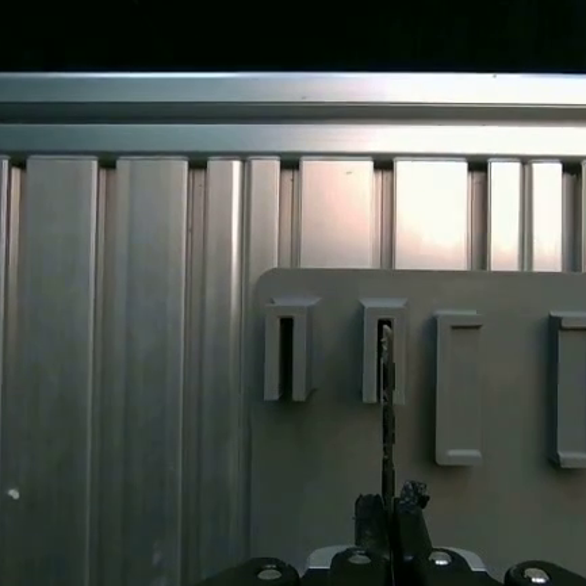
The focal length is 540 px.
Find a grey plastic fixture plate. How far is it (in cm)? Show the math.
Position in the image: (550, 455)
Edge pixels: (504, 566), (509, 274)
Size in the image = √((509 - 504)² + (566 - 274)²) = 292 px
True size ≈ 11.8 cm
Distance = focal length × true size / size in the image = 540 × 11.8 / 292 = 21.8 cm
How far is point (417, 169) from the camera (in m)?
0.22
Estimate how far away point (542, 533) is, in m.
0.21
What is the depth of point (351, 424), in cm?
21.8
